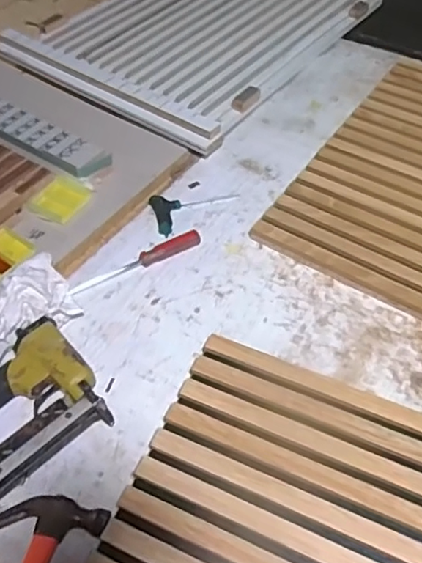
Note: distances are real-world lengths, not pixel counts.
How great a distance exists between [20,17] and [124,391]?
36.51 inches

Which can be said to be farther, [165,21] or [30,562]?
[165,21]

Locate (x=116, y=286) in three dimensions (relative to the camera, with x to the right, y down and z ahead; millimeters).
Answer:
(-120, 7, 721)

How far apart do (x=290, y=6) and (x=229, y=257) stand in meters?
0.664

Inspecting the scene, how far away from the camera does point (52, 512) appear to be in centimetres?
53.4

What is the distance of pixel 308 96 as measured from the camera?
3.127ft

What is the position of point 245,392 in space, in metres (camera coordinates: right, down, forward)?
(0.037, 0.118, 0.604)

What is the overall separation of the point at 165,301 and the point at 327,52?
25.00 inches

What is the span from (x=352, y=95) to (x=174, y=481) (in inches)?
27.93

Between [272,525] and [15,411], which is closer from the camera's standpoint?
[272,525]

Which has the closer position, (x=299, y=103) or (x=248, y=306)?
(x=248, y=306)

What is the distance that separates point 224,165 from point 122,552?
1.804 ft

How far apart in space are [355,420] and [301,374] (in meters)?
0.073

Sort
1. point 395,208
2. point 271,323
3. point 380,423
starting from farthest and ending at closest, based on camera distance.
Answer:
point 395,208, point 271,323, point 380,423

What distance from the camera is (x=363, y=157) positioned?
0.829 metres

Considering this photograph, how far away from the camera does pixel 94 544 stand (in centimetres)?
53.3

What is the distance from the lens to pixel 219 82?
3.176 feet

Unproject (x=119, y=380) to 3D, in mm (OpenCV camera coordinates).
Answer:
(-104, 111, 642)

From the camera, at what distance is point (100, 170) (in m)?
0.812

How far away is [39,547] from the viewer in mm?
512

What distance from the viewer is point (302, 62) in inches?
39.92

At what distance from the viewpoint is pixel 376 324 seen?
0.674 meters

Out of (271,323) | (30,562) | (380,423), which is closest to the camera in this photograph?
(30,562)
